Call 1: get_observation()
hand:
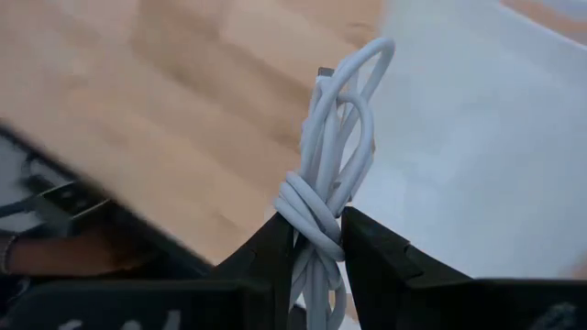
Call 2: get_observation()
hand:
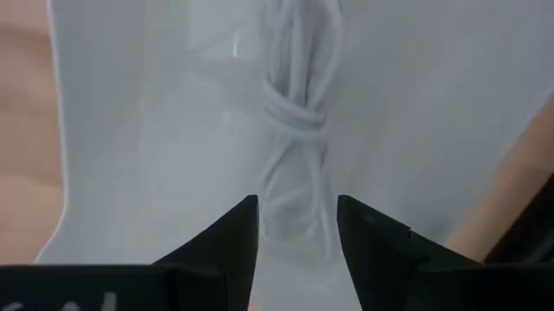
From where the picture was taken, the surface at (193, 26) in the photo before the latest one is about 23.7 cm away.
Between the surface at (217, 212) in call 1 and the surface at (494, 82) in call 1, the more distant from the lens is the surface at (217, 212) in call 1.
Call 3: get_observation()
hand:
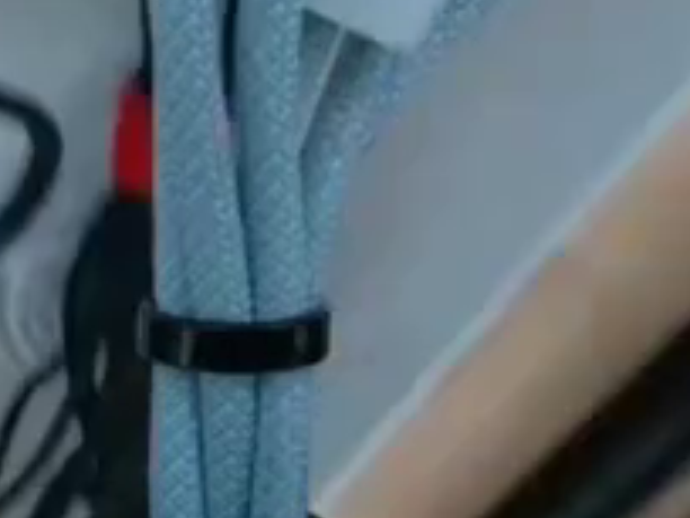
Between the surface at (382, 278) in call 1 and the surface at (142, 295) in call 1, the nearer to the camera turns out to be the surface at (142, 295) in call 1.
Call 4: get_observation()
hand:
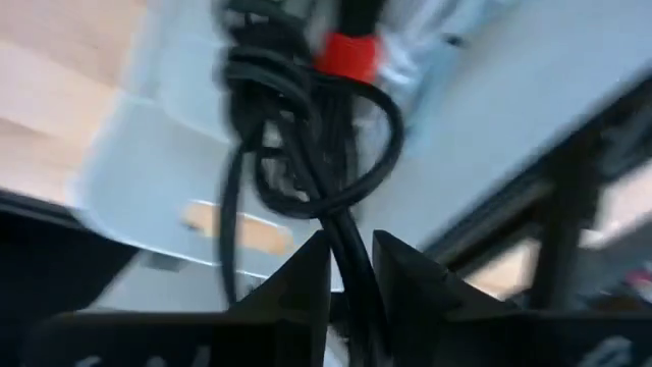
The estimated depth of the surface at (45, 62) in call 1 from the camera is 28.7 cm.
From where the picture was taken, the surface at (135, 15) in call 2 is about 13.3 cm away.
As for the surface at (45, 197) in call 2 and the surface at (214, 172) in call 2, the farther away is the surface at (45, 197) in call 2.
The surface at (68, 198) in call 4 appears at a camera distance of 21.5 cm.
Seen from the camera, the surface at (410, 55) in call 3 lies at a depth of 8.9 cm.
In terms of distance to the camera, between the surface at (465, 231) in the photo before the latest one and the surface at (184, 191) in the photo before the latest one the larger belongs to the surface at (465, 231) in the photo before the latest one.
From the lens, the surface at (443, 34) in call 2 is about 12.0 cm away.
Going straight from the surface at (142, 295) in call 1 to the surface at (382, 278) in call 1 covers 5.3 cm.
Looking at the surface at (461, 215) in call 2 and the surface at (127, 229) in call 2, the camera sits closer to the surface at (461, 215) in call 2.
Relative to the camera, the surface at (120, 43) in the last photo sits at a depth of 15.3 cm.
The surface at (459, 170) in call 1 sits 21.0 cm from the camera.
